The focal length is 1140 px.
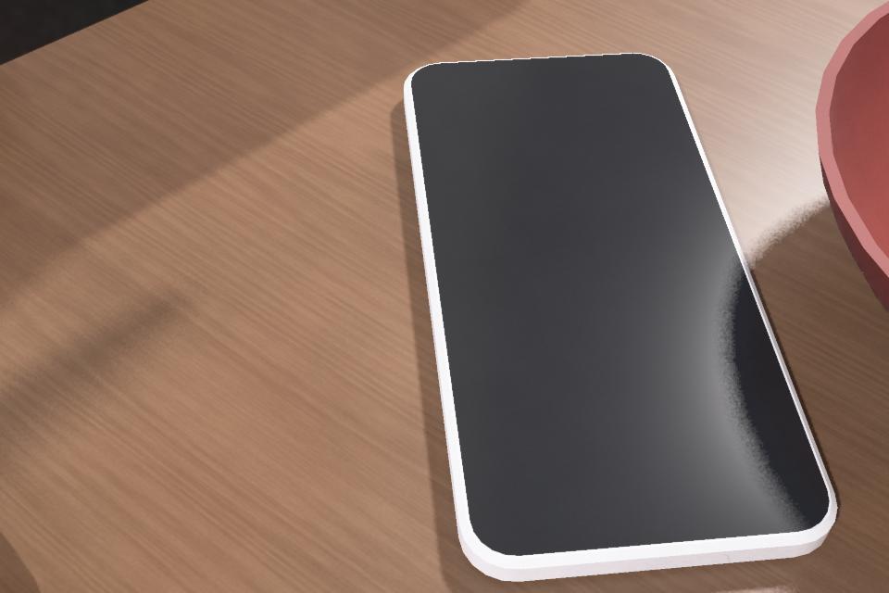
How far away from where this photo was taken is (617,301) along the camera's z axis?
0.855 ft

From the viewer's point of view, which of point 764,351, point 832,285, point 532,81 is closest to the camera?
point 764,351

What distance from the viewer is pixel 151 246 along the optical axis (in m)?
0.28

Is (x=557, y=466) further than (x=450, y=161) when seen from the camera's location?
No

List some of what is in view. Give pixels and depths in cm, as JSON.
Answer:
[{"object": "phone", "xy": [599, 328], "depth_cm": 25.5}]

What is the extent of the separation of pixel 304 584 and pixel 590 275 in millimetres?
97

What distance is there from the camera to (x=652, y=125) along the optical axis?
0.992 ft

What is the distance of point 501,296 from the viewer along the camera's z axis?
26.1 centimetres

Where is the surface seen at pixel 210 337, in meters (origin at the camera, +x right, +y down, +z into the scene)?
(-0.054, 0.010, 0.262)

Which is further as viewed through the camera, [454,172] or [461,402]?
[454,172]

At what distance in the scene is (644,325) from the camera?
25.6 cm

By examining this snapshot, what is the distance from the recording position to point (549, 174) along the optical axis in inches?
11.37

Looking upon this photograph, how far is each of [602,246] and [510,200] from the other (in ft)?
0.09

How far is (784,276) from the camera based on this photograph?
0.28m

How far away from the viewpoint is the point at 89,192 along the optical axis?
29.4 cm

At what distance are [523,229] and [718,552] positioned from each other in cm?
9.2

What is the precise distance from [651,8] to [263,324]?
0.17 meters

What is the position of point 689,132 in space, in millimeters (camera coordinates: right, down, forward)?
(65, -43, 301)
